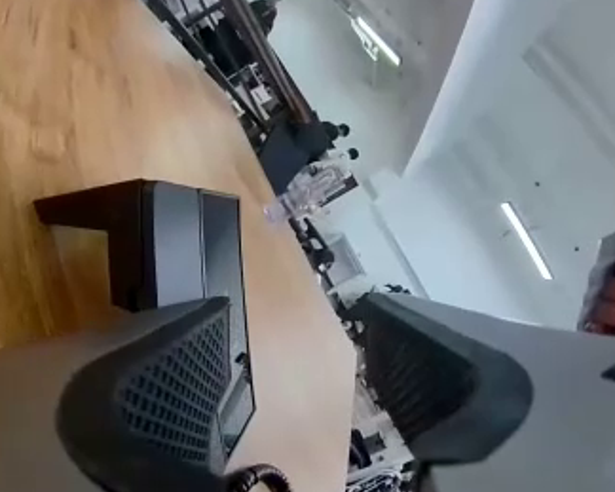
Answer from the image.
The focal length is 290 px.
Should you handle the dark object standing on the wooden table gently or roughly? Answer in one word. Gently
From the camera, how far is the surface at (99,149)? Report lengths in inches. Around 8.7 inches
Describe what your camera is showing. A tilted view of a room shows two dark gripper fingers in front of a wooden table with a black and grey object on it, with a cluttered background and bright ceiling lights beyond.
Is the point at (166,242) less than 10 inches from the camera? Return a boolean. True
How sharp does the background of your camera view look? Somewhat blurry
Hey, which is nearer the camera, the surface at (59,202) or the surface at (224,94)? The surface at (59,202)
